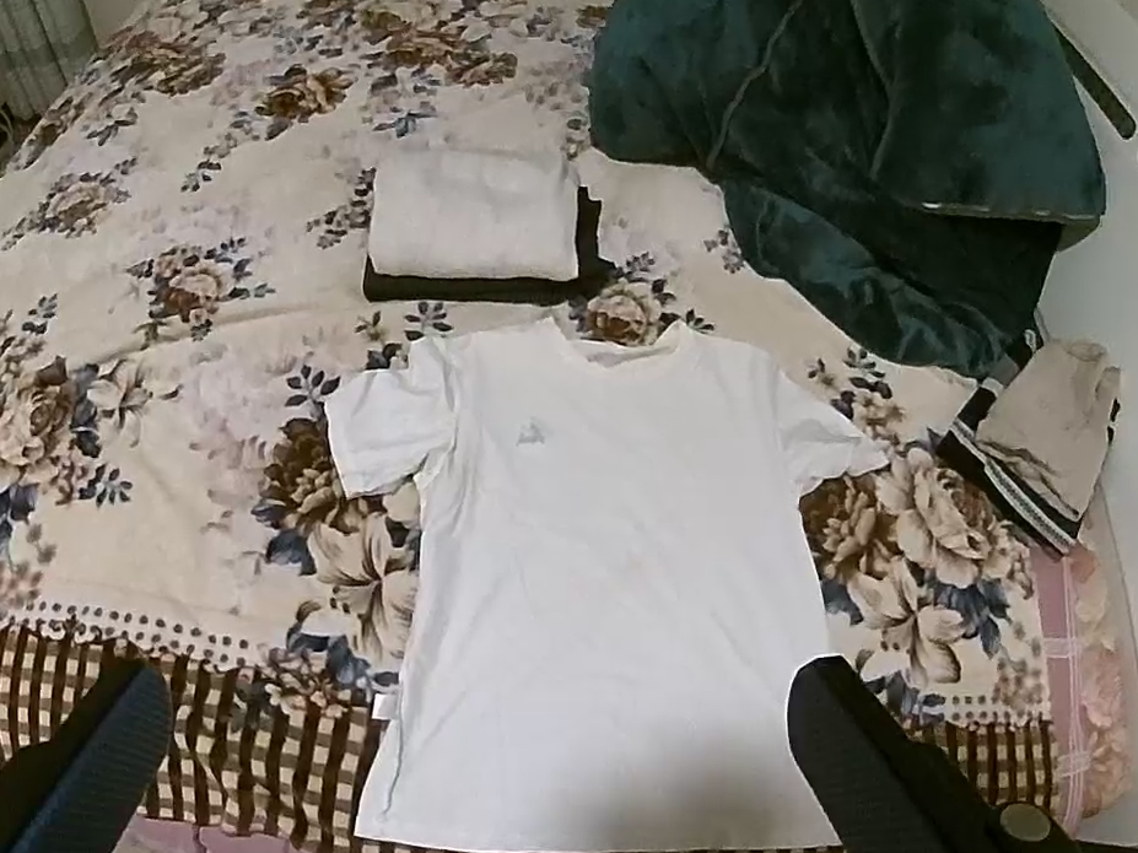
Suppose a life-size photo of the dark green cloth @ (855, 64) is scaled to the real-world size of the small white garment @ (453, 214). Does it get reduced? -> Yes.
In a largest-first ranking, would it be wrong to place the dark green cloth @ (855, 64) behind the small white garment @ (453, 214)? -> Yes.
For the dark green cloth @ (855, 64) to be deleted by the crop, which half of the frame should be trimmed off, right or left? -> Right.
